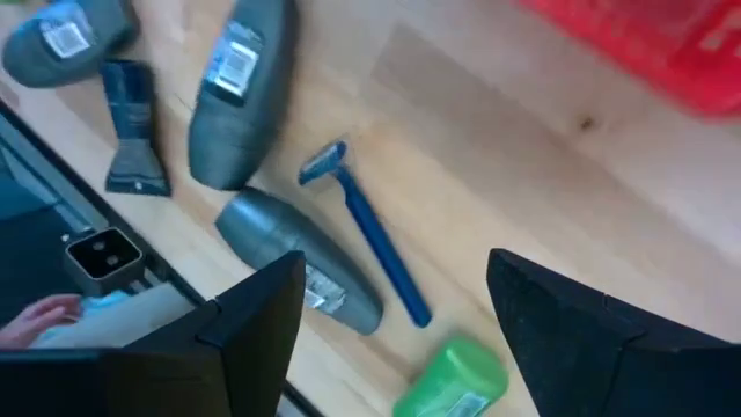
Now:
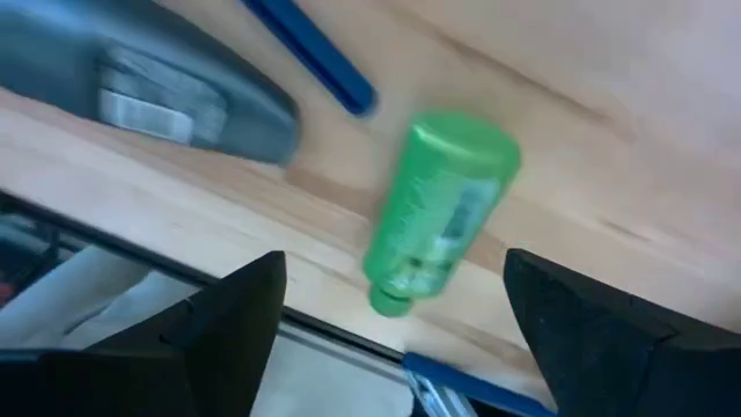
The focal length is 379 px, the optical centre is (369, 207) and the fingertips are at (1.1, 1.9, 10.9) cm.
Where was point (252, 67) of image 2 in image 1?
[365, 278]
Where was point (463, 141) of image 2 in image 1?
[475, 369]
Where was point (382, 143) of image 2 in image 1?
[427, 343]
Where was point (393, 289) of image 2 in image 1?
out of view
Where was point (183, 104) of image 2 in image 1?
[323, 293]
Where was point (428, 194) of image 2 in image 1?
[448, 391]
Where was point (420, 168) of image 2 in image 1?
[446, 375]
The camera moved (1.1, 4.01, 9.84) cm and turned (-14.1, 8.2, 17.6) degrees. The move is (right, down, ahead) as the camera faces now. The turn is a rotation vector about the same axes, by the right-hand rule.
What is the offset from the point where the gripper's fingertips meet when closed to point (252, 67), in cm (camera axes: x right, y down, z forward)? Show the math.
Match in image 1: (365, 278)
Lens distortion: small
Without the rotation = (365, 278) rotated by (14.1, -8.2, -17.6) degrees = (319, 192)
Shift in y = 192 - 67 = 125 px
Pixels from centre = 192 - 207 = -15 px
Depth = (focal length * move down - pixels from centre * move ahead) / shift = (379 * 4.01 - (-15) * 9.84) / 125 = (1519.79 - (-147.6)) / 125 = 1667.39 / 125 = 13.3 cm
Right of the camera = (x - centre x) * depth / focal length = (252 - 369) * 13.3 / 379 = -4.1 cm
Down from the camera = (y - centre y) * depth / focal length = (67 - 207) * 13.3 / 379 = -4.9 cm
Offset = (right, down, depth) - fingertips = (-4.1, -4.9, 13.3) - (1.1, 1.9, 10.9) = (-5.2, -6.8, 2.4) cm
Between the fingers? no
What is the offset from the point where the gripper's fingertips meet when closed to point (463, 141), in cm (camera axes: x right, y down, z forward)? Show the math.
Match in image 1: (475, 369)
Lens distortion: small
Without the rotation = (475, 369) rotated by (14.1, -8.2, -17.6) degrees = (441, 238)
Shift in y = 238 - 141 = 97 px
Pixels from centre = 238 - 207 = 31 px
Depth = (focal length * move down - pixels from centre * move ahead) / shift = (379 * 4.01 - 31 * 9.84) / 97 = (1519.79 - 305.04) / 97 = 1214.75 / 97 = 12.5 cm
Right of the camera = (x - centre x) * depth / focal length = (463 - 369) * 12.5 / 379 = 3.1 cm
Down from the camera = (y - centre y) * depth / focal length = (141 - 207) * 12.5 / 379 = -2.2 cm
Offset = (right, down, depth) - fingertips = (3.1, -2.2, 12.5) - (1.1, 1.9, 10.9) = (2.0, -4.1, 1.6) cm
Between the fingers? no
